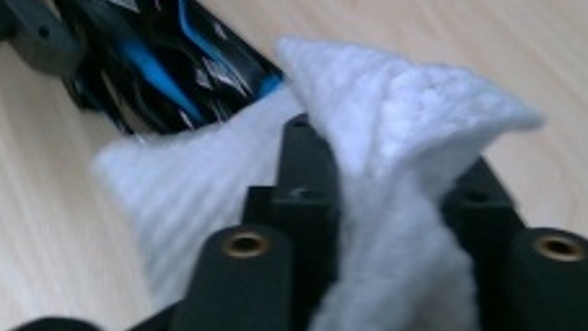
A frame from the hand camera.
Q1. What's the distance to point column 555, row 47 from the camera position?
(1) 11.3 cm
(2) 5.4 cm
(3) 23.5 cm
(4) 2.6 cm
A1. 3

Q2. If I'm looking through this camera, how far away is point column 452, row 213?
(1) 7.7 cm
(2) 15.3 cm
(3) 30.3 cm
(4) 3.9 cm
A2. 1

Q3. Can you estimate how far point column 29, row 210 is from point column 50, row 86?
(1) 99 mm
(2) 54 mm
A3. 2

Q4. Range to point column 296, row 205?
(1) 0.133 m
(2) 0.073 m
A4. 2

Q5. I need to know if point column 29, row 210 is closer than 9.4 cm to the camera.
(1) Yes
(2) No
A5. 2

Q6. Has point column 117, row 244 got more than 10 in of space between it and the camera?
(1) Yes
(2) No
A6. 2

